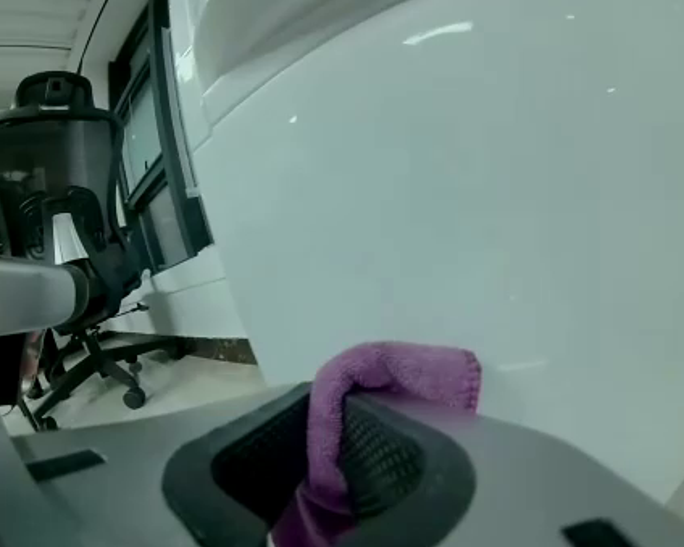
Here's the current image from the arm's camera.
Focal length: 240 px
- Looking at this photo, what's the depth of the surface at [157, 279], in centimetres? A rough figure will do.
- 88 cm
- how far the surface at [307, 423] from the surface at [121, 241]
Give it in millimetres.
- 999 mm
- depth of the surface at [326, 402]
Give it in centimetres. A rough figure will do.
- 9 cm
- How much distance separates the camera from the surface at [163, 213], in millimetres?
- 1468 mm
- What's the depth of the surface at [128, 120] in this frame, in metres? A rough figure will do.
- 1.33 m
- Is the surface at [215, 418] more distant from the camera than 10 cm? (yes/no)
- no
